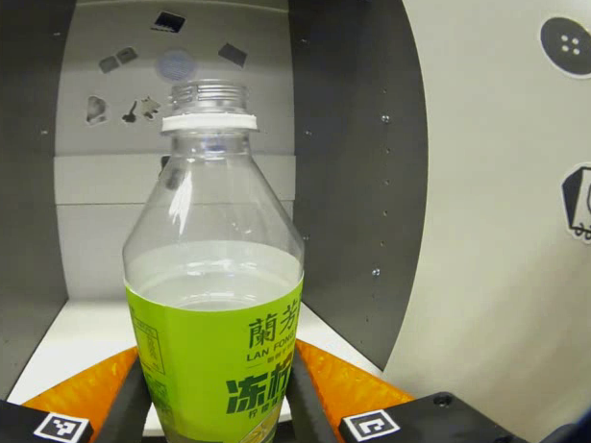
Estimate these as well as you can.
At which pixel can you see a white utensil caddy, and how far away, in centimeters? no white utensil caddy visible
